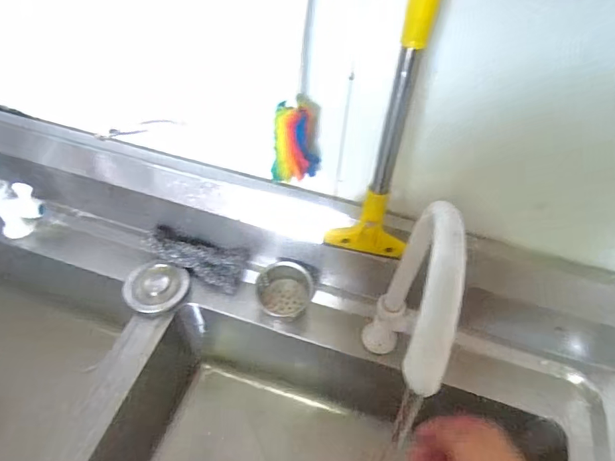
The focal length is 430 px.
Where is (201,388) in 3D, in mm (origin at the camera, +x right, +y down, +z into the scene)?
(-168, 250, 673)

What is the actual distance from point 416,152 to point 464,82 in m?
0.083

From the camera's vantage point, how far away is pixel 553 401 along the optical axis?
53.0 centimetres

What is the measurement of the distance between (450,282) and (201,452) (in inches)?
19.84

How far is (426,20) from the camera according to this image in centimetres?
30.4

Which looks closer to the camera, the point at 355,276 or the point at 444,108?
the point at 444,108

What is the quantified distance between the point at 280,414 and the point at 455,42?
57.5cm

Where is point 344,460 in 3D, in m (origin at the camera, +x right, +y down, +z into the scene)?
(0.058, 0.359, 0.663)

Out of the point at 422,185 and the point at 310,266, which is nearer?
the point at 422,185

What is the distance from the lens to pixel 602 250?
1.488ft

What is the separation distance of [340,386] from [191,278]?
0.279 metres

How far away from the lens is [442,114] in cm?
40.3

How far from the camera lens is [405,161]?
45.0cm

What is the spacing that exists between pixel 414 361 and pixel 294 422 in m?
0.480

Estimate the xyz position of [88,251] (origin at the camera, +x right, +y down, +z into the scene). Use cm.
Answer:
(-35.1, 3.3, 68.2)

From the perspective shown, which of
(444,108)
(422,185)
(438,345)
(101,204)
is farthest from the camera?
(101,204)

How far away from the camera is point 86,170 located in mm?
584

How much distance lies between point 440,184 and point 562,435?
0.329 meters

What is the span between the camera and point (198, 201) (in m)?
0.564

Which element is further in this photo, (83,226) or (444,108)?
(83,226)

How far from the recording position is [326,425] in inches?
26.93

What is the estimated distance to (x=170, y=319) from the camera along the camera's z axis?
567 millimetres

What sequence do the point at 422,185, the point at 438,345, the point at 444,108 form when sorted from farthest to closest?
the point at 422,185, the point at 444,108, the point at 438,345
